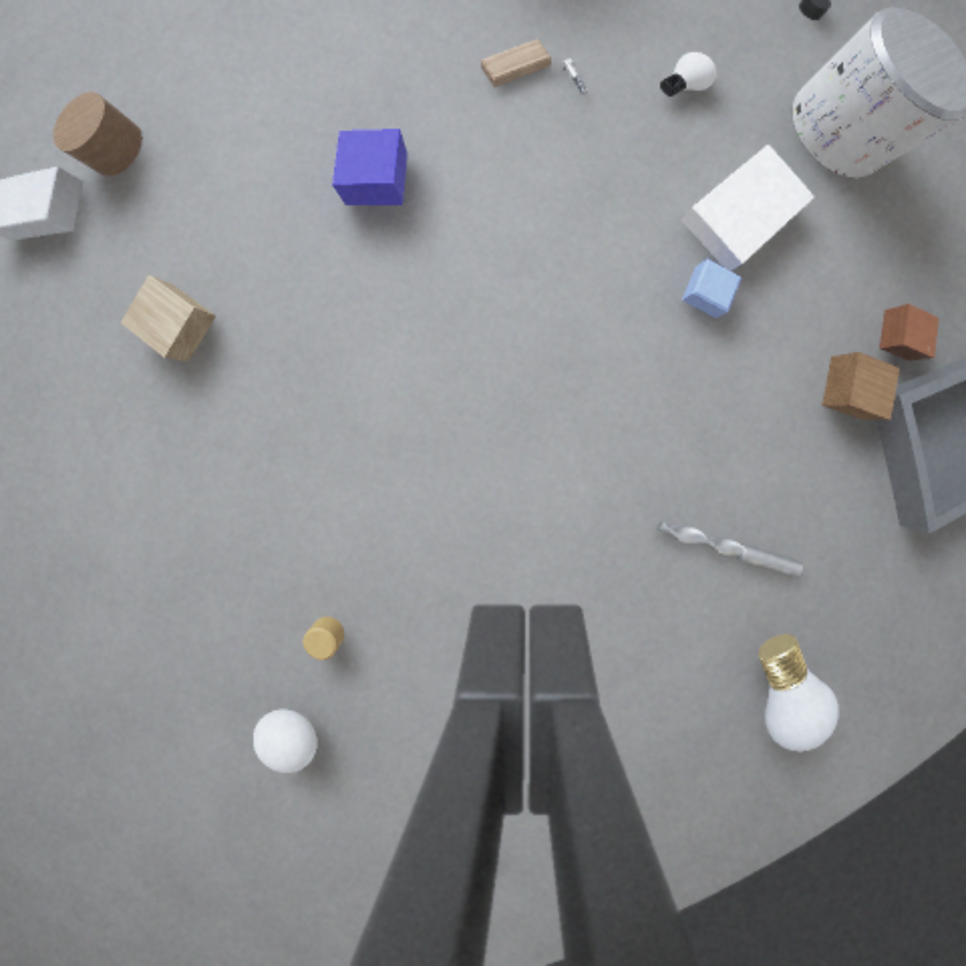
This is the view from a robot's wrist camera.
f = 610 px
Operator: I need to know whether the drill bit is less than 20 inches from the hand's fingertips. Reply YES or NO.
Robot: YES
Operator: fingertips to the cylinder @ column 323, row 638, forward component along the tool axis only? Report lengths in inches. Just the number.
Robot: 7.2
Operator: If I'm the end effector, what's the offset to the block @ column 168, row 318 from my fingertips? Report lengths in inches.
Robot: left: 7.9, up: 3.3, forward: 7.7
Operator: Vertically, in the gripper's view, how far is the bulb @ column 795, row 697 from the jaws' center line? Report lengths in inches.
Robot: down: 5.4
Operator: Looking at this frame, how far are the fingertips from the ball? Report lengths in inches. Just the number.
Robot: 10.3
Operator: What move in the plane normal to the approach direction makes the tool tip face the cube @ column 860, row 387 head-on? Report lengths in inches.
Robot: right: 7.6, up: 1.7
